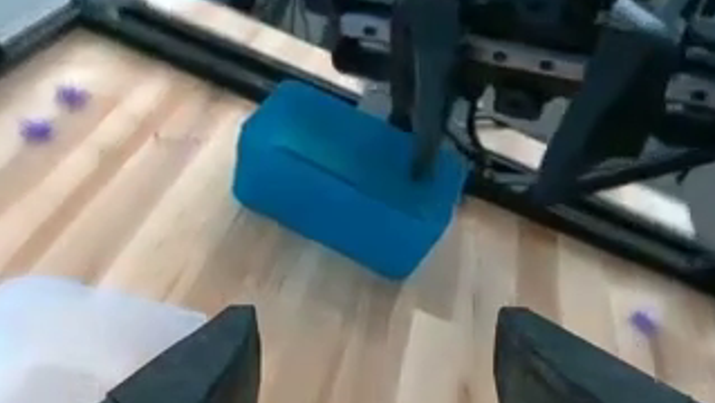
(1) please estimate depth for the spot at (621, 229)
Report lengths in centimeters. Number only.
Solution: 78.3
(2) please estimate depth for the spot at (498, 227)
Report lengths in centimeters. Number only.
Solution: 73.2
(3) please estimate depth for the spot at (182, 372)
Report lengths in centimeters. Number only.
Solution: 7.9
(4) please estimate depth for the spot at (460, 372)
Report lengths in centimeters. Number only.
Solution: 55.1
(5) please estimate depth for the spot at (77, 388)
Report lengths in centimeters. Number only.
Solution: 41.9
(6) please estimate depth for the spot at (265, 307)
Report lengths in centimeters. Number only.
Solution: 53.0
